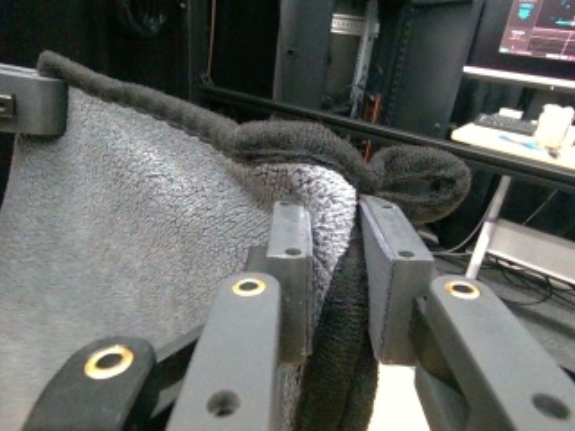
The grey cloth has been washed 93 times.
Depth estimate for the towel at pixel (117, 259), please. Give it in metres. A rough figure will do.
=> 0.16
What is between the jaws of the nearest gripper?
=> A folded part of the grey towel is between the jaws.
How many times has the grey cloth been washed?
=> 93 times
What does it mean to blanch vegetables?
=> Boil them briefly, then cool them in ice water
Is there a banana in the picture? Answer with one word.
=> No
The point at (340, 72) vs the point at (563, 78): how much deeper into the scene is the first in metres? A rough figure will do.
=> 0.71
Out of the point at (99, 56) and the point at (309, 81), which is closer in?
=> point at (99, 56)
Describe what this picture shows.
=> A robot gripper holds a grey cloth with a darker edge, with a second gripper at the left and a desk, a screen and dark equipment racks in the background.
How far off is the towel at pixel (117, 259) from the point at (200, 69) in metres? A rough figure will do.
=> 1.31
